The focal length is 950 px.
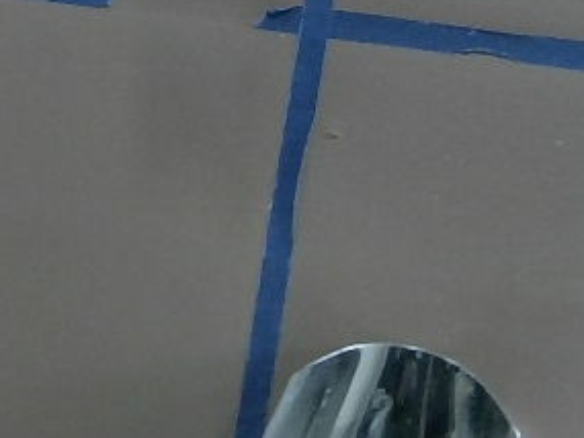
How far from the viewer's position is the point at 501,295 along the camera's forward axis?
308 mm

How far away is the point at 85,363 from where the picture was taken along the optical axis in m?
0.331

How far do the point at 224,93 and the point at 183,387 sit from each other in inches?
3.92

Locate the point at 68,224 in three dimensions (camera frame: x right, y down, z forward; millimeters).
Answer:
(-76, 1, 333)

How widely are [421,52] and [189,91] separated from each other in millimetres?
80

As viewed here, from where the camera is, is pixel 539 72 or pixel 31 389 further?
pixel 31 389

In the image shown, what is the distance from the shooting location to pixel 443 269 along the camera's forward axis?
12.24 inches

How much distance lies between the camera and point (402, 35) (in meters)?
0.314

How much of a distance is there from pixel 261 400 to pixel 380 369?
0.141ft

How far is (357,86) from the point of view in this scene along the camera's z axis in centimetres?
31.6

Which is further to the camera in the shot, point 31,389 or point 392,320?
point 31,389

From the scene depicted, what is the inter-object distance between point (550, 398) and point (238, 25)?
0.529 ft

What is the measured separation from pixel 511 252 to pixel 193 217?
10.7 cm

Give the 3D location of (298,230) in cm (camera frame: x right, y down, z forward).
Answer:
(0.2, 0.4, 31.9)

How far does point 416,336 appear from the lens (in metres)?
0.312

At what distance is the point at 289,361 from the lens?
0.319 m

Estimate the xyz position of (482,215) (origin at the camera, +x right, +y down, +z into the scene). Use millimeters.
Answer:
(63, -1, 309)

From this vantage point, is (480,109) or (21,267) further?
(21,267)

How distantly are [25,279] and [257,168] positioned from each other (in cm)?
8.8

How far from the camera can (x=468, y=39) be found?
0.310 metres

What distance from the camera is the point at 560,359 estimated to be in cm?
30.4
